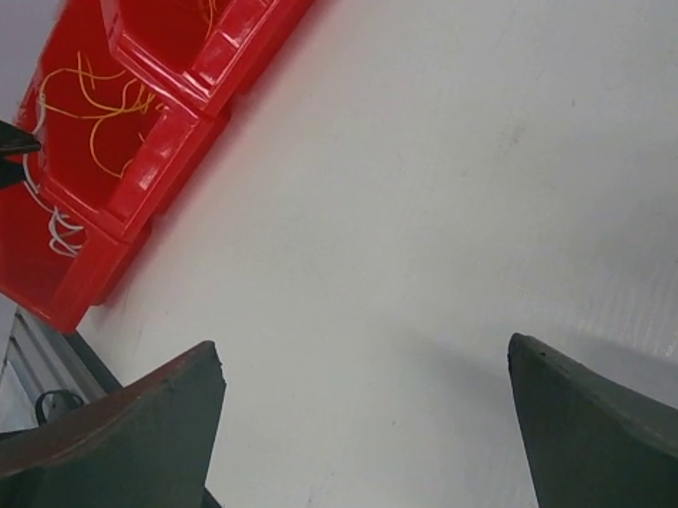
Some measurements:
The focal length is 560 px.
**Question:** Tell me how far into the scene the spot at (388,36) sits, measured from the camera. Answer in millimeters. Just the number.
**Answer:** 281

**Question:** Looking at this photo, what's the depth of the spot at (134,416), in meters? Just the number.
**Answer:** 0.095

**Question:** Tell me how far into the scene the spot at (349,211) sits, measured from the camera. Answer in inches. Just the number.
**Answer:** 10.9

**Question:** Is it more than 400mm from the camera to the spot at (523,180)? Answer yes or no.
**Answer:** No

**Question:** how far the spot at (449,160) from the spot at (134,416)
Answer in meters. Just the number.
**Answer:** 0.176

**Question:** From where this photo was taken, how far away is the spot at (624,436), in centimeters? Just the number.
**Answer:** 8.0

